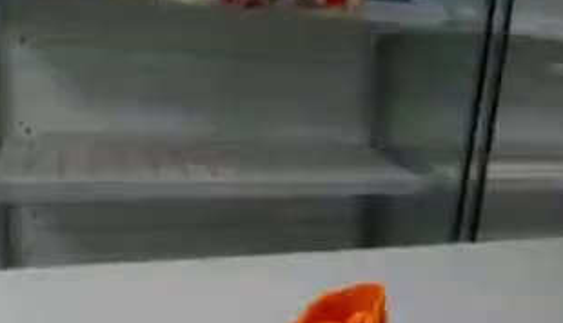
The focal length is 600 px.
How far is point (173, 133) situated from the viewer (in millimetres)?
1508

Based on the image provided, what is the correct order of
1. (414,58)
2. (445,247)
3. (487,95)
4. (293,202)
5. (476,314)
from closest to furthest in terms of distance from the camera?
1. (476,314)
2. (445,247)
3. (487,95)
4. (414,58)
5. (293,202)

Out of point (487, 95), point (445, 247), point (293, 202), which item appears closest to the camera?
point (445, 247)

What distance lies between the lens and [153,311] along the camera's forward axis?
50.4 centimetres

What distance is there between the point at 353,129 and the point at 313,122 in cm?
11.7

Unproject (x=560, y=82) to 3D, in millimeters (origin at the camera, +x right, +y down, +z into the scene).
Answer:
(792, -224, 1673)

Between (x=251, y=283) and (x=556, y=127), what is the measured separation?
1.441m

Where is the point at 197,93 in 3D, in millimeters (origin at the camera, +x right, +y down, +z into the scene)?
(-201, -161, 1504)

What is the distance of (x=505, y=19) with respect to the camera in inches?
46.97

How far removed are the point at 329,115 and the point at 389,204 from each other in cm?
28.6

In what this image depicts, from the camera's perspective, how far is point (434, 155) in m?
1.366

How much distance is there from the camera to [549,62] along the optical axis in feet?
5.454

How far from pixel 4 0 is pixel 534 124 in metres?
1.368

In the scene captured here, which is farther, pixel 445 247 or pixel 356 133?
pixel 356 133

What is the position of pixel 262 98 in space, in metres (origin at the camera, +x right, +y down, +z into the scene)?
(-0.044, -0.154, 1.555)

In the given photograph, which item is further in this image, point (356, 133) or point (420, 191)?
point (356, 133)

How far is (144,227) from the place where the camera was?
4.931 feet

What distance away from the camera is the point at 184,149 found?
1.402m

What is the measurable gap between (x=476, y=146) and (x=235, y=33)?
640 millimetres

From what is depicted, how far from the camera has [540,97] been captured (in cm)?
167.1

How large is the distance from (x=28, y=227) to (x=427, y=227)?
3.061 feet

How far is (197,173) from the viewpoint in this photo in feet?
4.037

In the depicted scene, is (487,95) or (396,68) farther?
(396,68)
